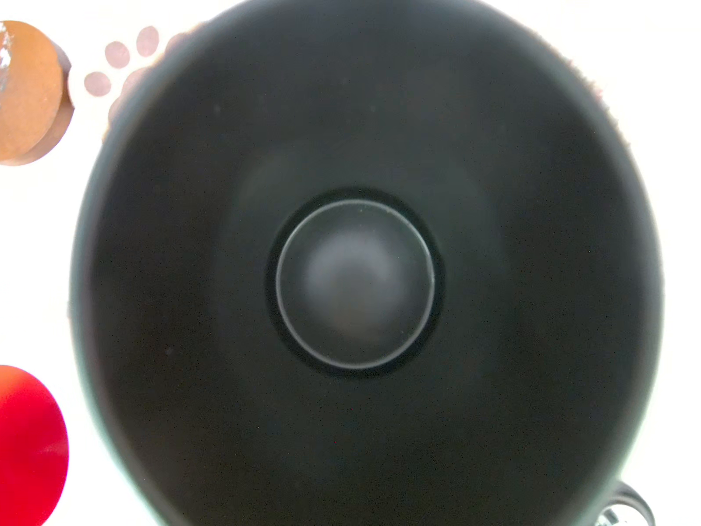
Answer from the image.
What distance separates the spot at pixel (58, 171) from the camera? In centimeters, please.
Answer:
23.4
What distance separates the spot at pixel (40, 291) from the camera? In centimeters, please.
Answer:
22.6
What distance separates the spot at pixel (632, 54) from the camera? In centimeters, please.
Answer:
21.0
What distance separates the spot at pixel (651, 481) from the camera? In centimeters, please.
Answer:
18.6
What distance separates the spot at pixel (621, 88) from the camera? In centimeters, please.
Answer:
20.8
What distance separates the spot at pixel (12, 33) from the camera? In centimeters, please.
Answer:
23.6
